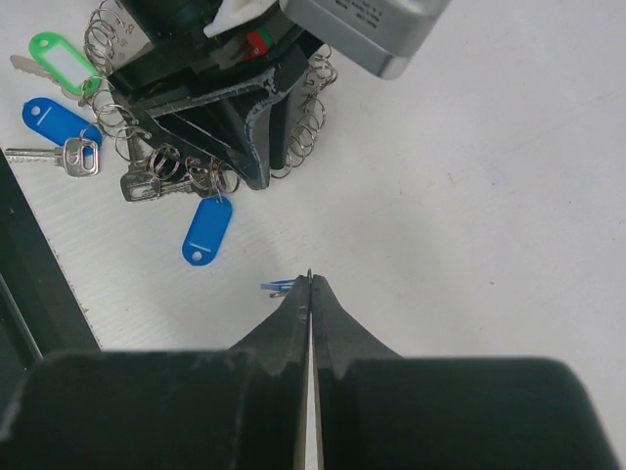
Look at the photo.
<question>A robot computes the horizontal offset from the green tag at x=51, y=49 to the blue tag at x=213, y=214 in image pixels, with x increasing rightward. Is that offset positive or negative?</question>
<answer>positive</answer>
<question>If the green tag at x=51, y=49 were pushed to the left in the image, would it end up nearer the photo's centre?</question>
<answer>no</answer>
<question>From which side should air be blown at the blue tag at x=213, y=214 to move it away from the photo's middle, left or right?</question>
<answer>right</answer>
